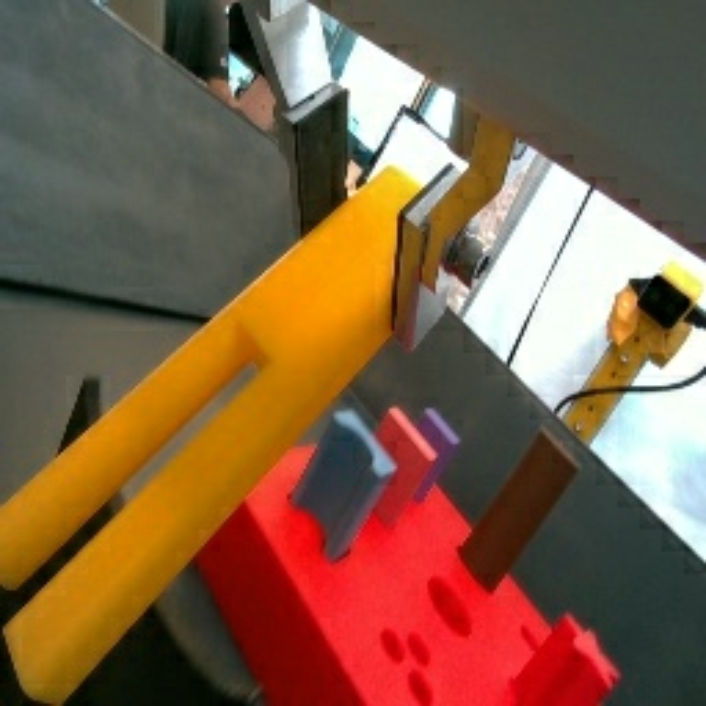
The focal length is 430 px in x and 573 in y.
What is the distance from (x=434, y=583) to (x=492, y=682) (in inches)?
2.30

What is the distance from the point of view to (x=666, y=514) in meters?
0.519

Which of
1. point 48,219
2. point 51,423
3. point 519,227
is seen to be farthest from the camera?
point 519,227

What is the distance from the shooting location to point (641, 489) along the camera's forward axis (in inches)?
20.88

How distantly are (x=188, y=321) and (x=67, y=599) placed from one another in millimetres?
365

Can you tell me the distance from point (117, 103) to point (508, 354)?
1.702 feet

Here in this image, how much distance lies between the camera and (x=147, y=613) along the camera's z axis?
154 mm

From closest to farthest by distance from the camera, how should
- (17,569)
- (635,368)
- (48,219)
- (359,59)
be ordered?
(17,569), (48,219), (635,368), (359,59)

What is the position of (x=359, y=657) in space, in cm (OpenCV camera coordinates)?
(0.7, 11.1, 20.7)

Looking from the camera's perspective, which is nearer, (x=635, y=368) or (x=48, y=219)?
(x=48, y=219)

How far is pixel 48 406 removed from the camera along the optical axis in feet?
0.856

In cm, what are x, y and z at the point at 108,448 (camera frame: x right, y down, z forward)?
(-6.1, 1.9, 11.1)

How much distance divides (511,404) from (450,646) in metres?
0.305

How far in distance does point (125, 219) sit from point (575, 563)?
0.526m

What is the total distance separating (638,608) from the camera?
0.437 m

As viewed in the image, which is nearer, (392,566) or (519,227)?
(392,566)

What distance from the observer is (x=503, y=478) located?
50.4cm

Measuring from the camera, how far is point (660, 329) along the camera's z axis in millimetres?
489

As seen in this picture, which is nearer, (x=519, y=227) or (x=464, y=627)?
(x=464, y=627)

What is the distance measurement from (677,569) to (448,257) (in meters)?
0.479

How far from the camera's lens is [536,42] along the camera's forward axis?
0.061 metres

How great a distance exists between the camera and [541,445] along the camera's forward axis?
1.039 ft

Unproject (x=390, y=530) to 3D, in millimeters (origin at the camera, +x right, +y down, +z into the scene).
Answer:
(32, 94, 303)
